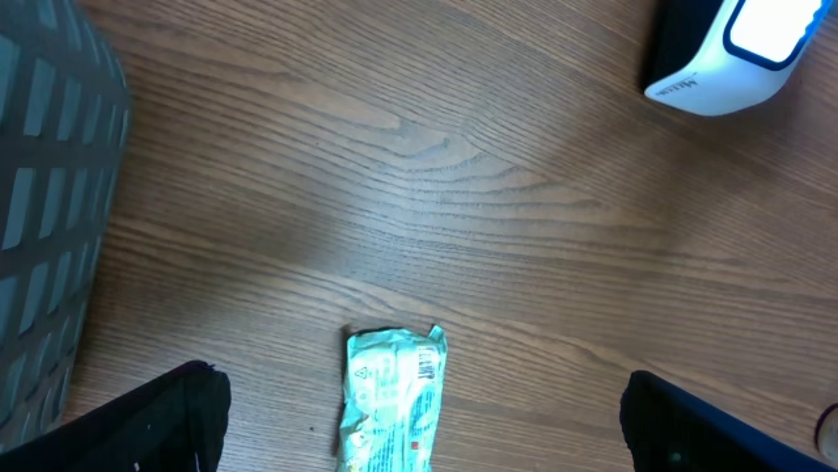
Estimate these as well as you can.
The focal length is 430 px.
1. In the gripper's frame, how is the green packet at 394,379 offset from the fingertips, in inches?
0.7 in left, then 6.0 in down, then 6.2 in forward.
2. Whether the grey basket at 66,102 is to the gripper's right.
No.
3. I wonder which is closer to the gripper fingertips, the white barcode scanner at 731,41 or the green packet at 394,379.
The green packet.
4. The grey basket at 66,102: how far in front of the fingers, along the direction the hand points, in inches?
3.3 in.
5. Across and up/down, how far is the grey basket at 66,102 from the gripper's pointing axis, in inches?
4.9 in left, then 1.9 in up.
